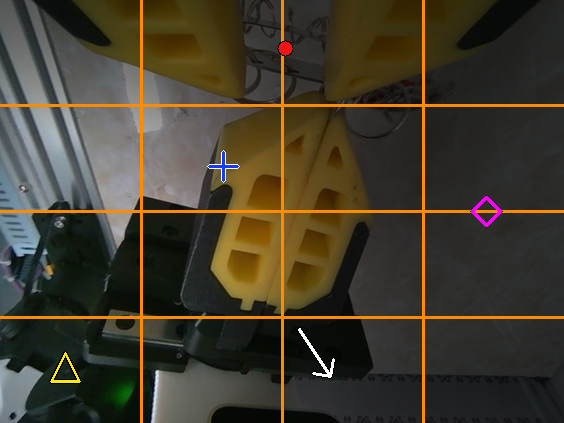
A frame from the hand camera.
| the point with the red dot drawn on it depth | 30.1 centimetres. |
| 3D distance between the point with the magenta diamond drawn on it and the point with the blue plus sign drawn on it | 40.2 centimetres. |
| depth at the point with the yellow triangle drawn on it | 20.5 centimetres. |
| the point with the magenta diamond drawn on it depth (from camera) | 40.6 centimetres. |
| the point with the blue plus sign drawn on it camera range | 9.4 centimetres. |
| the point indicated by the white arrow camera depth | 12.7 centimetres. |
